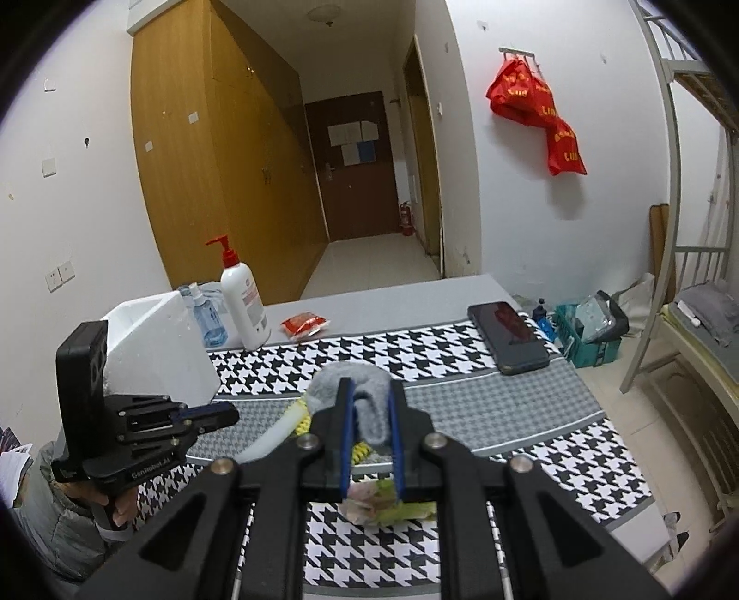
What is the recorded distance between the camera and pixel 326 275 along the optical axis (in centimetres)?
281.3

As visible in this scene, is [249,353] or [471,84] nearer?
[249,353]

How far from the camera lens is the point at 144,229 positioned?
123.1 centimetres

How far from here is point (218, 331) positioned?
49.3 centimetres

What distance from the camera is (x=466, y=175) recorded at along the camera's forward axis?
1260 millimetres

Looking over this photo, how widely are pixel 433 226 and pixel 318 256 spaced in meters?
1.36

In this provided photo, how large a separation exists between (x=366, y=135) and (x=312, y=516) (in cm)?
388.4

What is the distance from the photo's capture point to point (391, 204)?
143.12 inches

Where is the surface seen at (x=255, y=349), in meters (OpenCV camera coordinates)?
(-0.198, 0.060, 0.458)

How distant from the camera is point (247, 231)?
1.53 metres

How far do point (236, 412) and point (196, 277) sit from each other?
5.282ft

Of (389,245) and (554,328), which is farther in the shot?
(389,245)

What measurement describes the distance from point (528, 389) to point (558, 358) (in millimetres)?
77

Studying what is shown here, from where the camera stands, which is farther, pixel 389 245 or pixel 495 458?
pixel 389 245

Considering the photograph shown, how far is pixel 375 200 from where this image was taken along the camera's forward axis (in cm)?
361.6

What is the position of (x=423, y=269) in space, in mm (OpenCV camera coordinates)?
(489, -415, 2572)

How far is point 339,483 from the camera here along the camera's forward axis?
2.54 inches

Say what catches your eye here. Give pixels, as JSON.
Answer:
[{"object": "grey padded sleeve", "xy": [60, 522]}]
